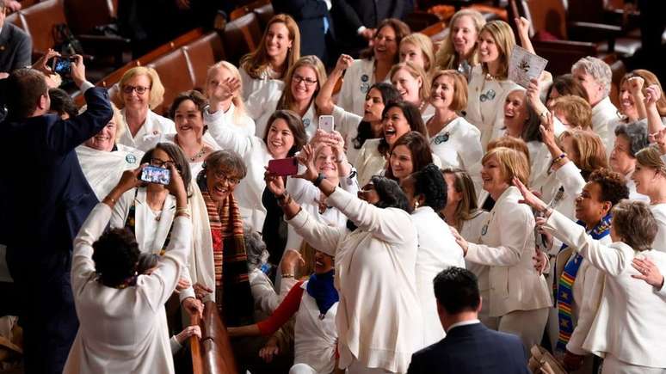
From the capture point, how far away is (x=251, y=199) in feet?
42.7

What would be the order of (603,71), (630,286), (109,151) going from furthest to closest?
1. (603,71)
2. (109,151)
3. (630,286)

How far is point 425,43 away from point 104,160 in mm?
3721

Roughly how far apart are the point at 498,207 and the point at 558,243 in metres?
0.50

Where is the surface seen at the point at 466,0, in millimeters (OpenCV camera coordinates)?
(1041, -1453, 20031)

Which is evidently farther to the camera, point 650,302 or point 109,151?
point 109,151

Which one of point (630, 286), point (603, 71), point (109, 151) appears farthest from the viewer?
point (603, 71)

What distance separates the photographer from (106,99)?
10.00 metres

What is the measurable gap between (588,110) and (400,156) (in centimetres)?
192

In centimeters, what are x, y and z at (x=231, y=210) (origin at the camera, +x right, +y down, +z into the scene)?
(-44, 10, 1120)

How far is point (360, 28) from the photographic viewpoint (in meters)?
17.3

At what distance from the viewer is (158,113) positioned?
14930 millimetres

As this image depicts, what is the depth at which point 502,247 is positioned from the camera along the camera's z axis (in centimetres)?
1120

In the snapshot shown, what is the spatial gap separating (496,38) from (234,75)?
1748 mm

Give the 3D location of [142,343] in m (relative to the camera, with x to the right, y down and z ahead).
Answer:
(-0.63, 0.52, 8.50)

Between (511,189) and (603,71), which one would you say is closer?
(511,189)

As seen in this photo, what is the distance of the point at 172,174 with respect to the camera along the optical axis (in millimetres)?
9023

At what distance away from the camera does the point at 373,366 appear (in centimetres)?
934

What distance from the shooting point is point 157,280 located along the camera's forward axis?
841 centimetres

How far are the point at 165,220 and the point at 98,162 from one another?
1.48m

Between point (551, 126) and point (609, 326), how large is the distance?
2121 millimetres

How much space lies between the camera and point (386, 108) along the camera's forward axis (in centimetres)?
1273
